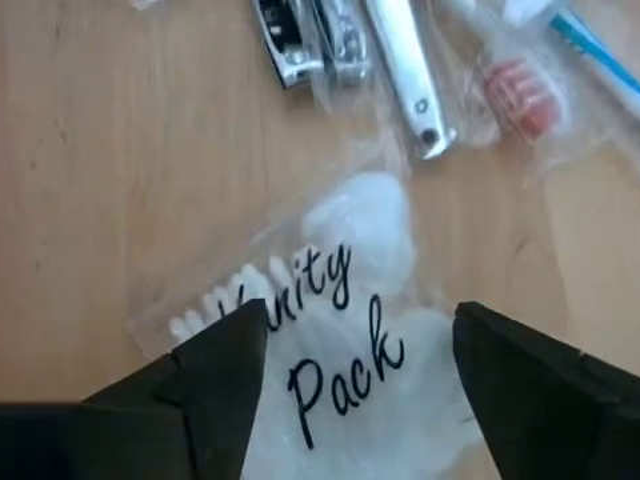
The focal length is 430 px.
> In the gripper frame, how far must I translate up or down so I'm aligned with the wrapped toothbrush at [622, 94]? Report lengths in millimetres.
up 52
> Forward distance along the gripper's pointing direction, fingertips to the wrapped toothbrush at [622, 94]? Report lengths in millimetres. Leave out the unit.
62
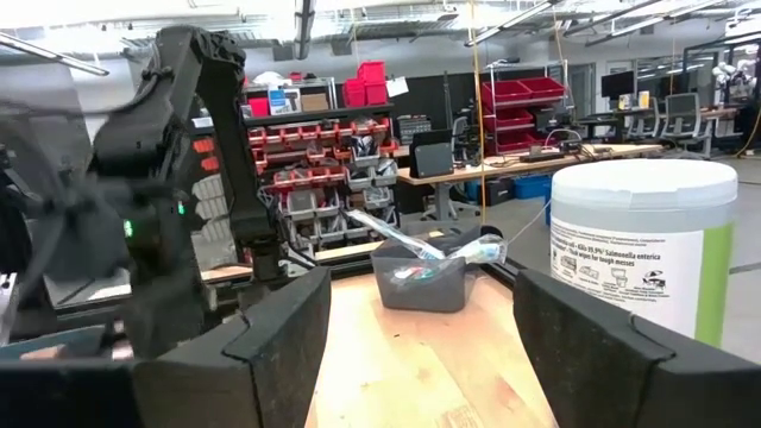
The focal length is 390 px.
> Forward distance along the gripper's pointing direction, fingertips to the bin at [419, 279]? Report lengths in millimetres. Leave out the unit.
378
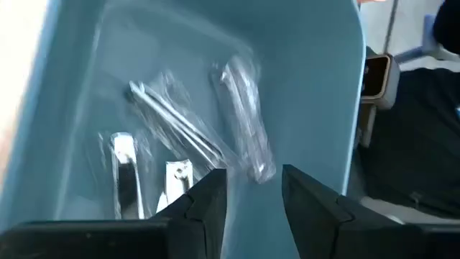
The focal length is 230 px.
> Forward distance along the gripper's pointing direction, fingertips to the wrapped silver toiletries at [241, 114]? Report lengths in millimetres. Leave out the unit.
64
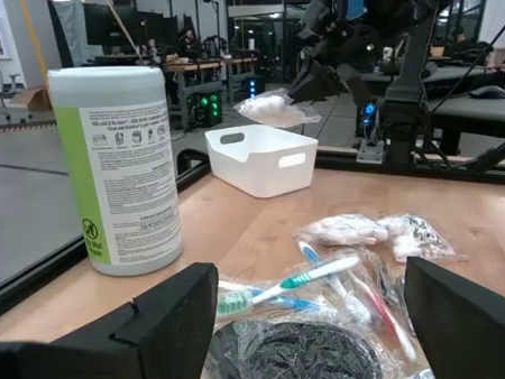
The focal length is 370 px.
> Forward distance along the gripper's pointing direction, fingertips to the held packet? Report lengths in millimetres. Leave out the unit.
444
